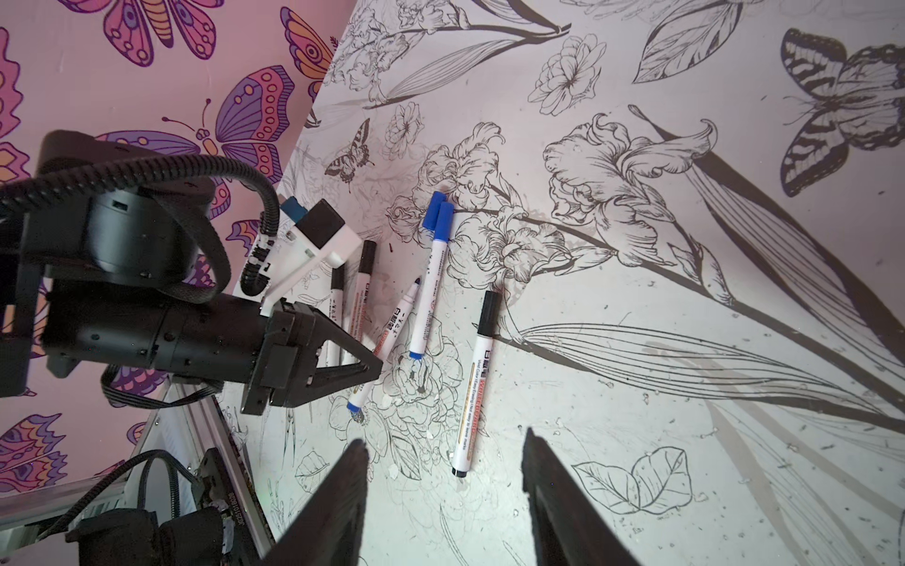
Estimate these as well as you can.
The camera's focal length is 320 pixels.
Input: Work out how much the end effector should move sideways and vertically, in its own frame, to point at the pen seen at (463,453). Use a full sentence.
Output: It's 1.7 cm to the right and 13.8 cm down in the gripper's frame.
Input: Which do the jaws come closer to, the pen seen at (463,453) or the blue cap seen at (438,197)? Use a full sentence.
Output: The fingertips lie closer to one of the pen seen at (463,453) and the blue cap seen at (438,197): the pen.
